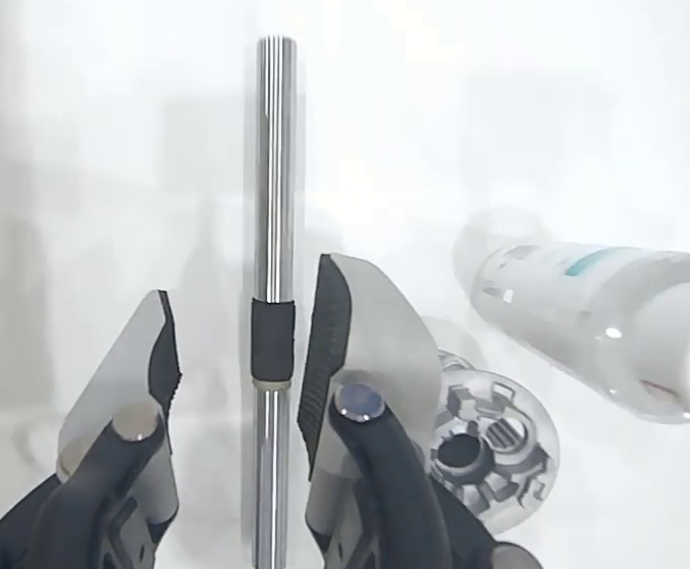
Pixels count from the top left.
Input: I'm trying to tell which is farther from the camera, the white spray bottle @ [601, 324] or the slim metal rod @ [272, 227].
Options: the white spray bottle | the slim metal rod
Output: the slim metal rod
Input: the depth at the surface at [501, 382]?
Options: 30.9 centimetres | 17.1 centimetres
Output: 17.1 centimetres
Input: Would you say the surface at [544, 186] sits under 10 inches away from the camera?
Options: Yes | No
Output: Yes
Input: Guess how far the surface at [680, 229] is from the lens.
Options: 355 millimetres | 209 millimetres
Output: 209 millimetres
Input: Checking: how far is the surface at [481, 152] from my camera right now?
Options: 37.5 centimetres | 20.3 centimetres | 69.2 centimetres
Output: 20.3 centimetres
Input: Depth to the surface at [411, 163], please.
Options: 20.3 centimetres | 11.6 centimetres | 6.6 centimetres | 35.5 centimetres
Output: 20.3 centimetres
